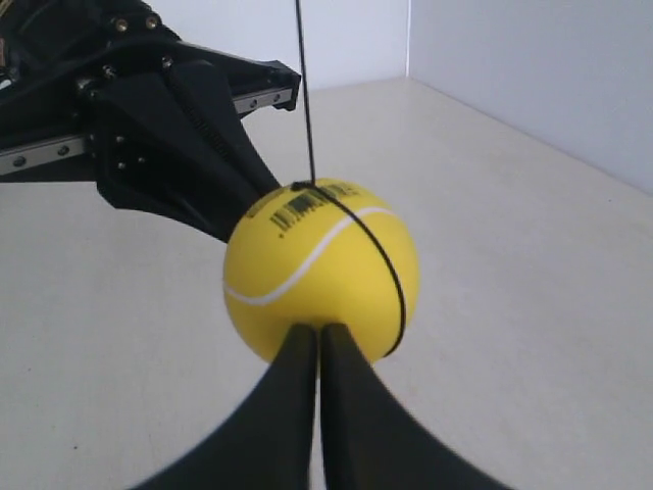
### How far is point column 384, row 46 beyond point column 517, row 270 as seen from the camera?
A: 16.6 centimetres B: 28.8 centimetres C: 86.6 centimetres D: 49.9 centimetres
D

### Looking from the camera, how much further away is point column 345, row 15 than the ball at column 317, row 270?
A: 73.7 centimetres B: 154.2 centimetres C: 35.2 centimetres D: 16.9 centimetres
A

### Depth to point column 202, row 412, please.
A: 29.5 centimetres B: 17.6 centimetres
A

